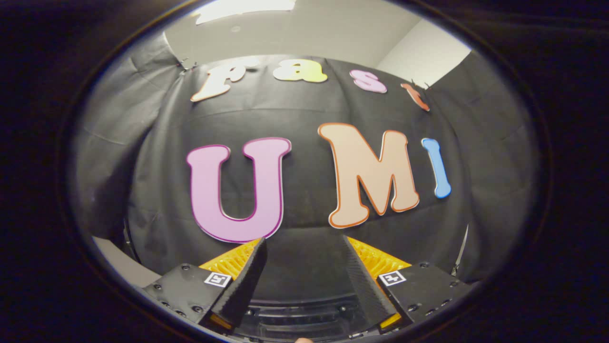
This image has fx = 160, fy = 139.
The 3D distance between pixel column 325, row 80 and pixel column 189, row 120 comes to 20.0 inches.
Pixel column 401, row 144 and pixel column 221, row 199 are 21.5 inches apart.
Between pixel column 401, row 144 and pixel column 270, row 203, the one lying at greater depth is pixel column 401, row 144.
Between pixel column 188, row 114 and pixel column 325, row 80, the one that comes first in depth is pixel column 188, row 114.
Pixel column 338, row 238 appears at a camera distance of 13.3 inches.
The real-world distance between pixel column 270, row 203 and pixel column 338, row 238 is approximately 7.2 inches.
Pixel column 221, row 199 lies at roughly 13.2 inches from the camera.
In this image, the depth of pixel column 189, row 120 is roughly 14.6 inches.
